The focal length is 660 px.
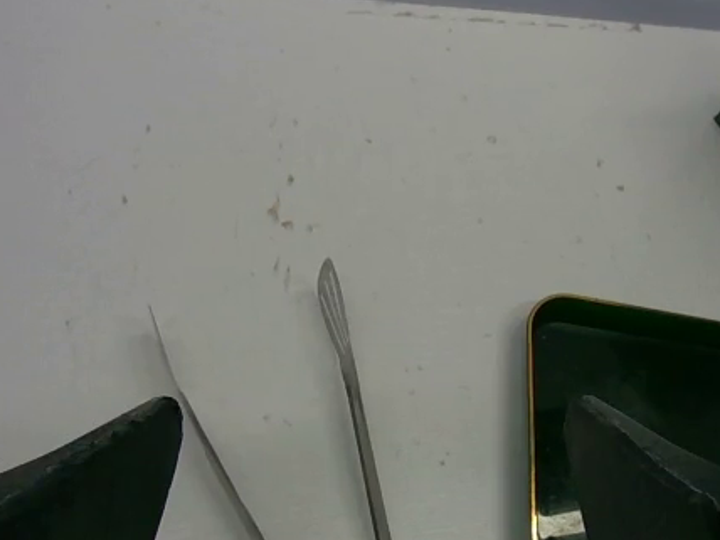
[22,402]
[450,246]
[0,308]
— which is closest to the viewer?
[22,402]

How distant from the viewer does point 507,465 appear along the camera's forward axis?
36.9 centimetres

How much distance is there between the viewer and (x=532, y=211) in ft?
1.56

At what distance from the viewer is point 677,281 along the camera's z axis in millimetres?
460

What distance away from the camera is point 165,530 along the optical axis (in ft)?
1.08

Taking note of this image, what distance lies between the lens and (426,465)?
0.36m

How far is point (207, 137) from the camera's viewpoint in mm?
471

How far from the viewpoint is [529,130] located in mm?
521

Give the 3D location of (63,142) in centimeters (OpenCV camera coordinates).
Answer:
(-19.5, -8.4, 45.2)

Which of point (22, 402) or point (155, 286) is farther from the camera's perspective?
point (155, 286)

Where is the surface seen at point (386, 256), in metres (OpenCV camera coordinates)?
(0.018, -0.009, 0.437)

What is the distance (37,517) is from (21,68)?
470 millimetres

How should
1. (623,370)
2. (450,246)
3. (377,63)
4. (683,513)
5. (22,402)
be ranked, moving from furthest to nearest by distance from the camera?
(377,63) > (450,246) > (623,370) > (22,402) > (683,513)

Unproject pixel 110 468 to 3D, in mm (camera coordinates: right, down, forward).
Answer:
(-42, 34, 113)

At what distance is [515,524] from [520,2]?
47.5cm

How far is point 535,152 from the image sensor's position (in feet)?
1.67

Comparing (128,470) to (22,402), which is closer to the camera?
(128,470)

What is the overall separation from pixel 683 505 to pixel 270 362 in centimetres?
31.6

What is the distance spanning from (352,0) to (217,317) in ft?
1.07

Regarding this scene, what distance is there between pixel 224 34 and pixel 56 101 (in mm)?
137

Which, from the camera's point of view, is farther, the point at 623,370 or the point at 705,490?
the point at 623,370

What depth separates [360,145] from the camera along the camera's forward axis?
0.49 meters

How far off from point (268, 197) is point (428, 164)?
0.12 m
